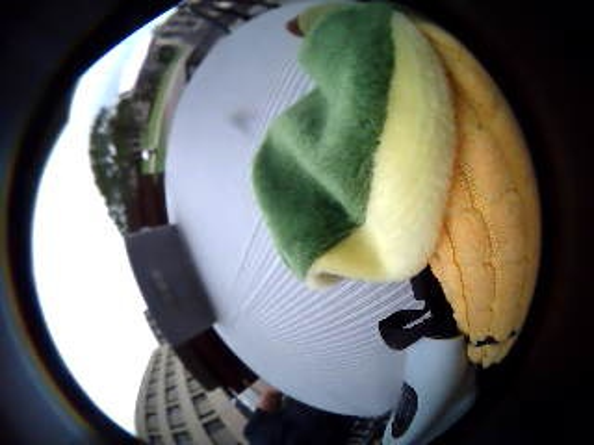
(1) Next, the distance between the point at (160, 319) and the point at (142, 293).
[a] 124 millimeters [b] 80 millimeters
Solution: b
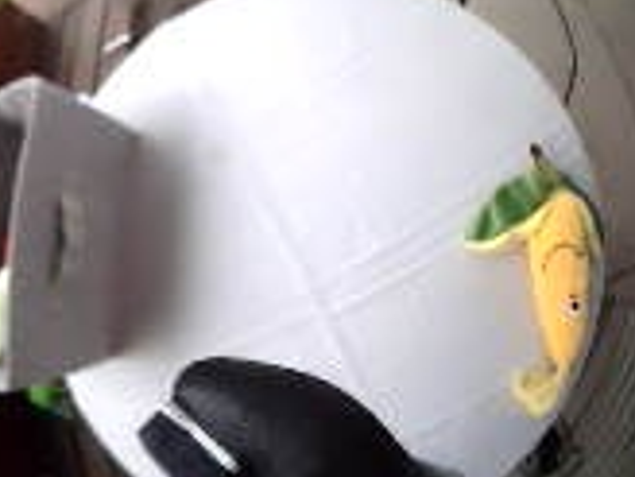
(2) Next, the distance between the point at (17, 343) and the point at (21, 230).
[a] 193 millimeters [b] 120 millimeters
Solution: b
